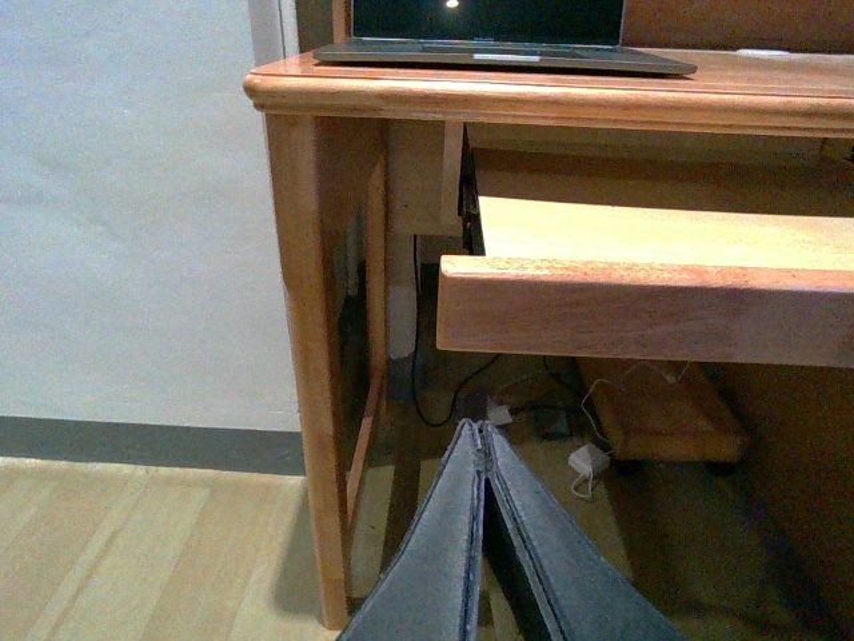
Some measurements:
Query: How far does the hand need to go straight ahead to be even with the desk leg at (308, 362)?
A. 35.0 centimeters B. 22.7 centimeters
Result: A
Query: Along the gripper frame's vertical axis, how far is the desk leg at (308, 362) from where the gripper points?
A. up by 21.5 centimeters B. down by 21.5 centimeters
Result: B
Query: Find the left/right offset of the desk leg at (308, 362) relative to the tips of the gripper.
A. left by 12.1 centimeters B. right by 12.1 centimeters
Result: A
